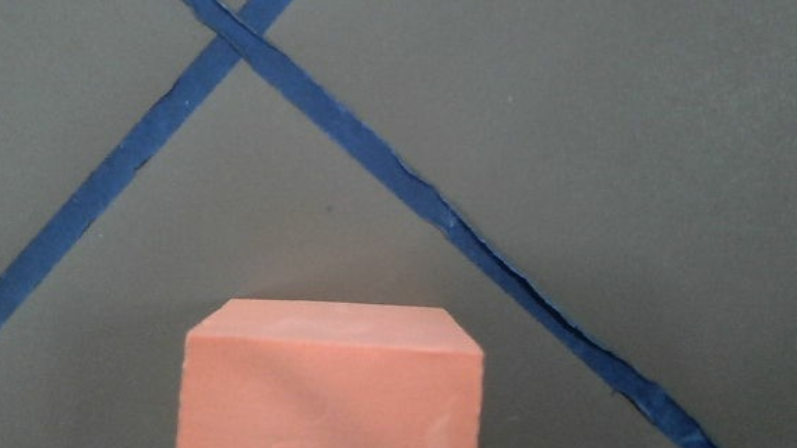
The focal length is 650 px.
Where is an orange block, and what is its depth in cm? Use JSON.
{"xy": [314, 401], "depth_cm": 12.6}
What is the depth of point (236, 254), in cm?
18.8
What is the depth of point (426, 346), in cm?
13.0
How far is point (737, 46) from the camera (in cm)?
19.4
